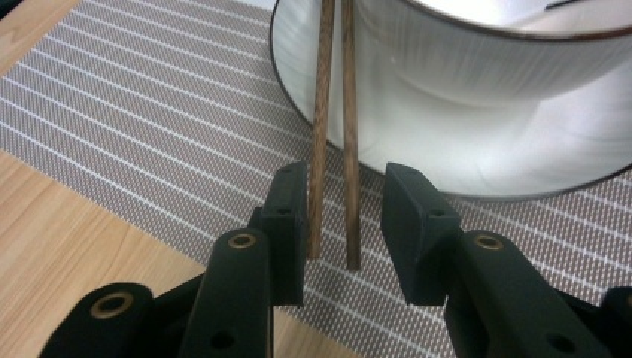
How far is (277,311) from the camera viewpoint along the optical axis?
0.132 m

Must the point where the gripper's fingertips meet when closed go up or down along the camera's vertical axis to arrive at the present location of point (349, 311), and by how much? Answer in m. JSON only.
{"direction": "down", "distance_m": 0.046}

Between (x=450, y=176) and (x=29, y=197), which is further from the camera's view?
(x=29, y=197)

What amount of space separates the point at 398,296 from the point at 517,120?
0.313 feet

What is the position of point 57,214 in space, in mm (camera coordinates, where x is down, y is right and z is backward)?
(18, -130, -161)

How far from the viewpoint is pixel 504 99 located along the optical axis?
0.361 feet

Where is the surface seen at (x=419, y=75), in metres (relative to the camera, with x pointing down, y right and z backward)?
(-0.038, 0.039, -0.118)

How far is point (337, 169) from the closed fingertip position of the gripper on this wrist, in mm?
43

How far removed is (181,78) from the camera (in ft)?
0.618

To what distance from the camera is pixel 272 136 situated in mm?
165

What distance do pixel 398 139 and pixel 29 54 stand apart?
24.5 cm

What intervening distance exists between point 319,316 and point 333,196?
51 mm

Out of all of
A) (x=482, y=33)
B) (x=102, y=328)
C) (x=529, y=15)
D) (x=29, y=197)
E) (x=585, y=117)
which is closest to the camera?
(x=102, y=328)

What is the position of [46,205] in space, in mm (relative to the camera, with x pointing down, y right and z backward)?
(14, -137, -164)

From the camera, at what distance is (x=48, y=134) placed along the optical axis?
0.599 ft

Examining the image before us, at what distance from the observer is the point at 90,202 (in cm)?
16.2

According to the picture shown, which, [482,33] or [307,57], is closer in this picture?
[482,33]

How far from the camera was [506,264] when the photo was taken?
0.063 meters

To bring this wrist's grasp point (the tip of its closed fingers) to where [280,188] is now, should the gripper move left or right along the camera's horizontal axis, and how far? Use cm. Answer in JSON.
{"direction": "left", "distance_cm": 2.0}

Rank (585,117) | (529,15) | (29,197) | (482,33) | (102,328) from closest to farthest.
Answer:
(102,328), (482,33), (529,15), (585,117), (29,197)

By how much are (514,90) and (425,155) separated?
0.046 m

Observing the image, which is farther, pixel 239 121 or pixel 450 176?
pixel 239 121

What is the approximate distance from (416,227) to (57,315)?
0.523 ft

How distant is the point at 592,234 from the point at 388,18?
118 millimetres

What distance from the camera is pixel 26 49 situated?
0.704 feet

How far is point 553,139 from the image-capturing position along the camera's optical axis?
5.44 inches

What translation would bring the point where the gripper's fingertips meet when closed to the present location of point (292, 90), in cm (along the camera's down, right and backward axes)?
(-4.2, -1.9, -1.8)
